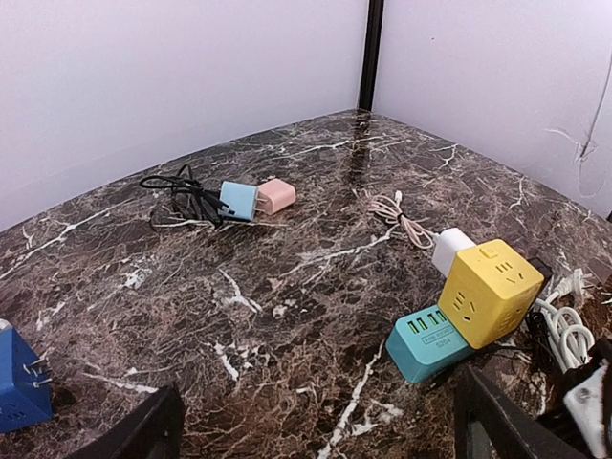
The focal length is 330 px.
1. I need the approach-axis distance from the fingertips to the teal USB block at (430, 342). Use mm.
119 mm
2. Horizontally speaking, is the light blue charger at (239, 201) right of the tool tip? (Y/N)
N
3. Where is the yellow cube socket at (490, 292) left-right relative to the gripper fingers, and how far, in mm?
right by 136 mm
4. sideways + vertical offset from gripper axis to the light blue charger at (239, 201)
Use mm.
left by 74 mm; down by 37 mm
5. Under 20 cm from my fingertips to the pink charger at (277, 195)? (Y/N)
N
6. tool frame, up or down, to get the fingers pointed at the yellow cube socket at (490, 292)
down
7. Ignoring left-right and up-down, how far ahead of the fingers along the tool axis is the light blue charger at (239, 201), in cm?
30.4 cm
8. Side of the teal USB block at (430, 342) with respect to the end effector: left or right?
right
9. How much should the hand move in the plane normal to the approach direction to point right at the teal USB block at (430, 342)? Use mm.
right by 103 mm; down by 91 mm
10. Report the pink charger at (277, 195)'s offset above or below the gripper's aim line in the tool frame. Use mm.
down by 39 mm
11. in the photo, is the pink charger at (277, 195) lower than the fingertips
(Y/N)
N
